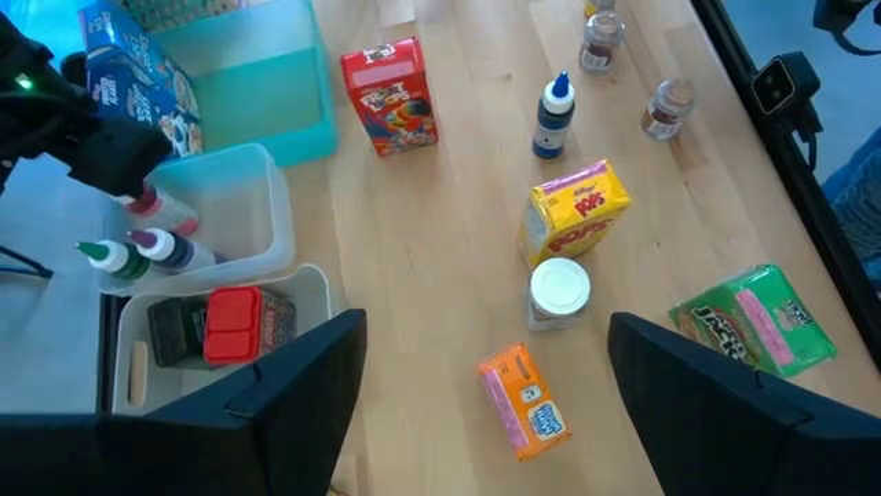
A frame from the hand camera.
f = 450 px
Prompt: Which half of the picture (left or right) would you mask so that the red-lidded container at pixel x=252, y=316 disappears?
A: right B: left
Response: B

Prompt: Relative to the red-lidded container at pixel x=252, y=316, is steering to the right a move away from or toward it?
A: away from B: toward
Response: A

